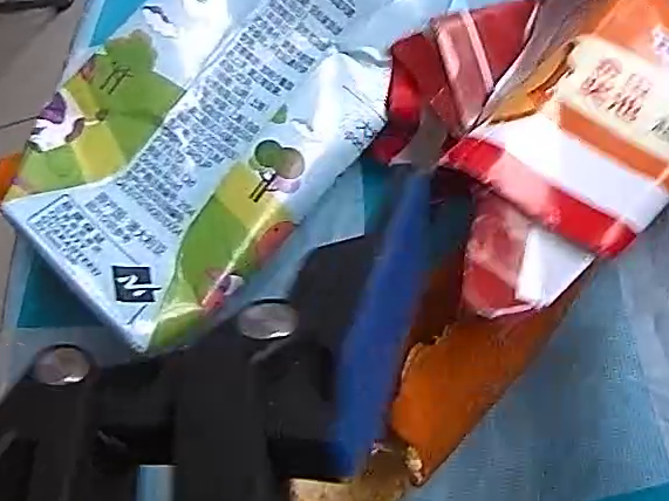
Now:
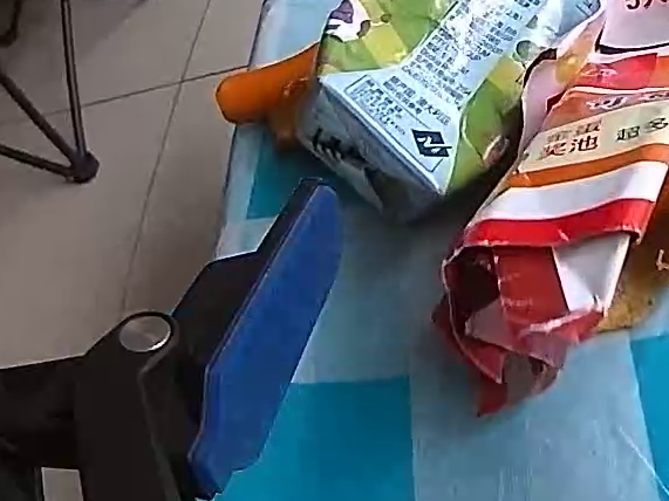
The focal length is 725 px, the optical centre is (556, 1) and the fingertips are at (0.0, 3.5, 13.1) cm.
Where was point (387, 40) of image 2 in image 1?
[99, 145]
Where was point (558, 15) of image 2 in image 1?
[315, 103]
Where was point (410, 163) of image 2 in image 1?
[104, 311]
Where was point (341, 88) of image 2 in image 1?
[25, 216]
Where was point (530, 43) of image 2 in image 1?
[273, 144]
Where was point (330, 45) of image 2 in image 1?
[28, 156]
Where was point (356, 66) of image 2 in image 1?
[54, 183]
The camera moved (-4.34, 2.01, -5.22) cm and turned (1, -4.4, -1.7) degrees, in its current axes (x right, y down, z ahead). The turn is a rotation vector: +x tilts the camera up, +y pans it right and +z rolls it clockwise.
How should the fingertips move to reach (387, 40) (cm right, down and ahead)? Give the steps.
In image 1: (99, 145)
Lens distortion: too large to triangulate
Estimated depth ≈ 18.9 cm
Right of the camera = (x - centre x) × depth / focal length = (387 - 556) × 18.9 / 725 = -4.4 cm
Down from the camera = (y - centre y) × depth / focal length = (40 - 1) × 18.9 / 725 = 1.0 cm
Offset = (right, down, depth) - fingertips = (-4.4, 1.0, 18.9) - (0.0, 3.5, 13.1) = (-4.4, -2.5, 5.8) cm
Is that point where the fingertips would close? no
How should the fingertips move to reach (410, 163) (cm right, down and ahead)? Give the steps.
In image 1: (104, 311)
Lens distortion: too large to triangulate
Estimated depth ≈ 16.5 cm
Right of the camera = (x - centre x) × depth / focal length = (410 - 556) × 16.5 / 725 = -3.3 cm
Down from the camera = (y - centre y) × depth / focal length = (163 - 1) × 16.5 / 725 = 3.7 cm
Offset = (right, down, depth) - fingertips = (-3.3, 3.7, 16.5) - (0.0, 3.5, 13.1) = (-3.3, 0.2, 3.4) cm
Is that point where the fingertips would close? no
